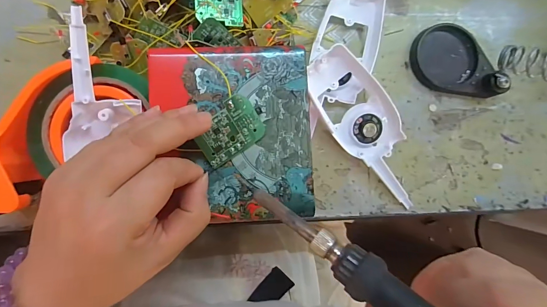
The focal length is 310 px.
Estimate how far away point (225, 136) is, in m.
0.20
